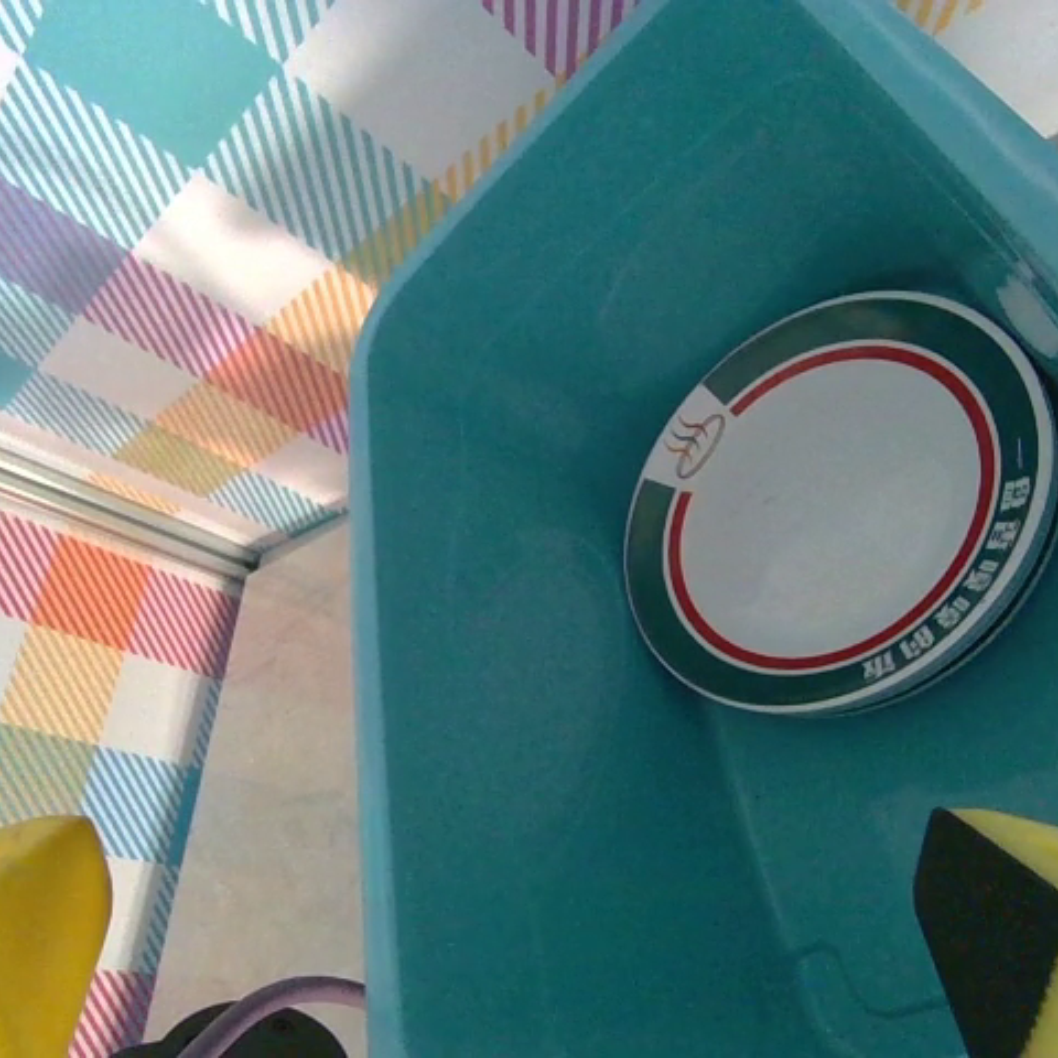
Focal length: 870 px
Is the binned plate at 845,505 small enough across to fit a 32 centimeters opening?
yes

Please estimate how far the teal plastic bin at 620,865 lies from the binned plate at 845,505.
16.8 centimeters

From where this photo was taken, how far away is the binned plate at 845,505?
35.1 centimeters

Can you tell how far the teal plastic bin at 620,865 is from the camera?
30.0 centimeters

